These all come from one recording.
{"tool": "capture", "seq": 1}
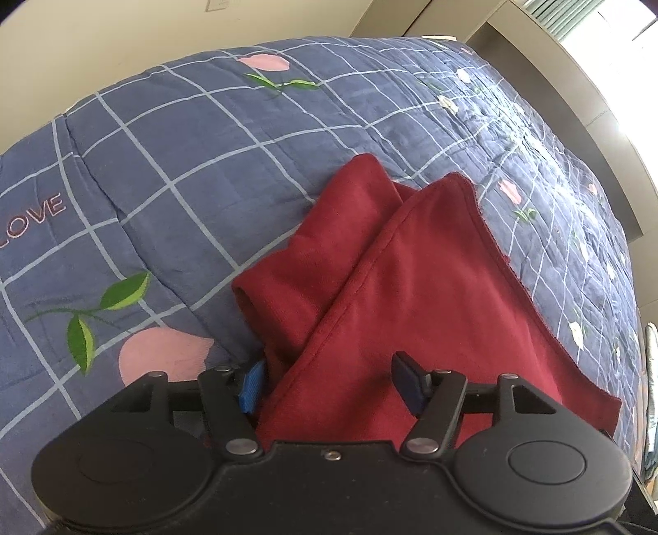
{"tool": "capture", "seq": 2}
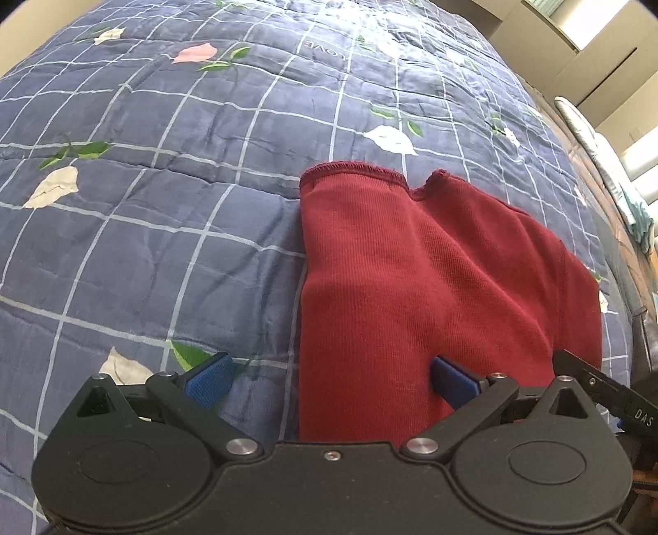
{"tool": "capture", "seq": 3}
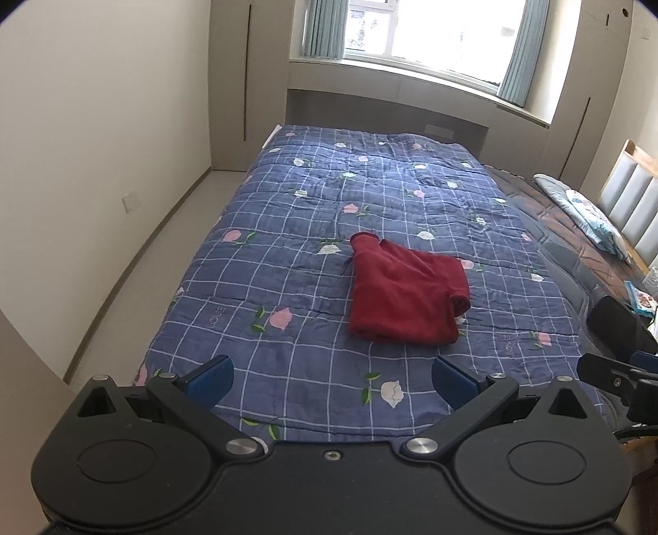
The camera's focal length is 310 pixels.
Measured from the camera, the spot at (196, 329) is 53.3 cm away.
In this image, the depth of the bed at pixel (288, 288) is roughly 63.8 cm.
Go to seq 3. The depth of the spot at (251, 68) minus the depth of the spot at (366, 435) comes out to 113.8 cm.
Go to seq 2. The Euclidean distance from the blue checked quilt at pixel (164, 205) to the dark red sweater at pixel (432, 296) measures 16.8 cm.
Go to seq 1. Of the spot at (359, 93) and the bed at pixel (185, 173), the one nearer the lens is the bed at pixel (185, 173).
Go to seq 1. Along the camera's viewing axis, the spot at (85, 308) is 12.1 cm out.
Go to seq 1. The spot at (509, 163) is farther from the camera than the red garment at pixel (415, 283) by 21.7 cm.
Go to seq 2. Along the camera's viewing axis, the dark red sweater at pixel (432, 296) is 14.7 cm out.
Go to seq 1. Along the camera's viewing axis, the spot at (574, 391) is 25.4 cm out.
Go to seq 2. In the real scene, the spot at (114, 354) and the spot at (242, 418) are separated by 7.6 cm, point to point.
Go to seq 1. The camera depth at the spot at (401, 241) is 19.6 cm.
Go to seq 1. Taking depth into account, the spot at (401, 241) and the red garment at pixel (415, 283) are 2.9 cm apart.
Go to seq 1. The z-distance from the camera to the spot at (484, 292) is 22.5 cm.
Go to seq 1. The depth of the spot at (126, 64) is 63.5 cm.
